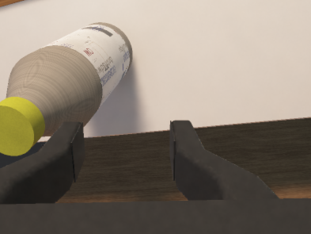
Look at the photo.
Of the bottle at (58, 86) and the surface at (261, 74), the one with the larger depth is the surface at (261, 74).
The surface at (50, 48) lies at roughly 0.225 m from the camera.
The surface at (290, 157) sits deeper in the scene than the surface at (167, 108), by 0.217 m.
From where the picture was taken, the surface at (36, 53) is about 0.216 m away.
